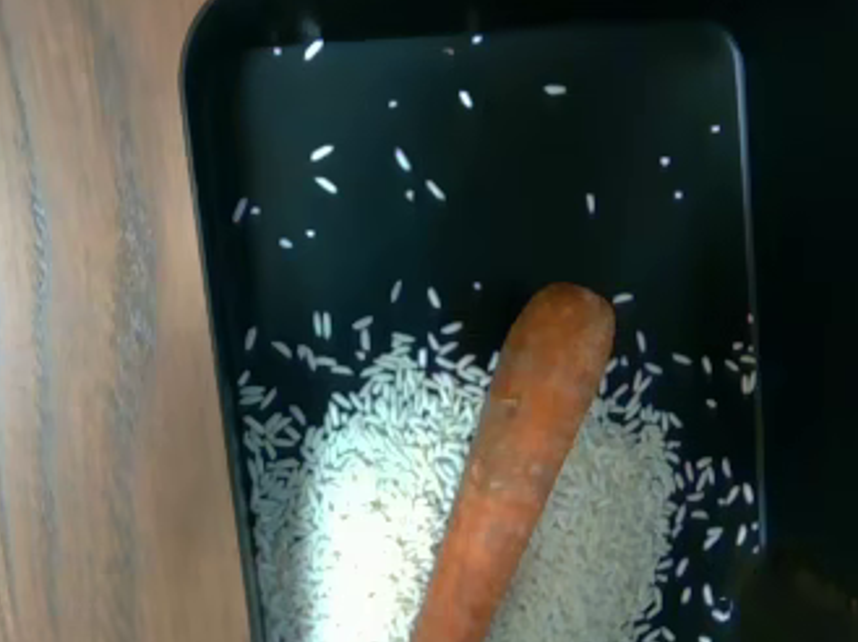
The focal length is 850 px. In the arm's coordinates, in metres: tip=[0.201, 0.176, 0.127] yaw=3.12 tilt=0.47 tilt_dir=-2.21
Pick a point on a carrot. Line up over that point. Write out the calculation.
Carrot: at (559, 345)
Spot straight below the gripper: (180, 379)
Gap right in the image ~ 0.095 m
Gap up in the image ~ 0.010 m
Image right, in the arm's axes = (cos(yaw), sin(yaw)) = (cos(3.12), sin(3.12)) = (-1.000, 0.022)
Image up, in the arm's axes = (-sin(yaw), cos(yaw)) = (-0.022, -1.000)
Move = gap right * image right + gap up * image up = 0.095 * (-1.000, 0.022) + 0.010 * (-0.022, -1.000) = (-0.095, -0.008) m
Goal = tip + move = (0.201, 0.176) + (-0.095, -0.008) = (0.106, 0.168) m
Distance to move = sqrt((-0.095)**2 + (-0.008)**2) = 0.095 m
Lined up already (within 0.02 m)? 0.095 >= 0.02, so no
